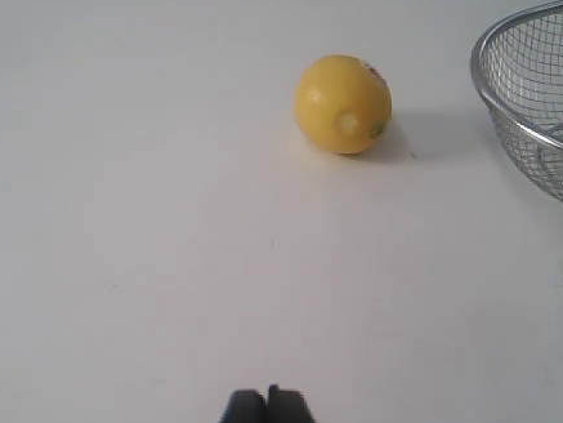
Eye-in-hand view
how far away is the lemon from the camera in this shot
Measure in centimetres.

I'd say 36.2 cm.

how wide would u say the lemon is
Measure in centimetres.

Maybe 5.7 cm.

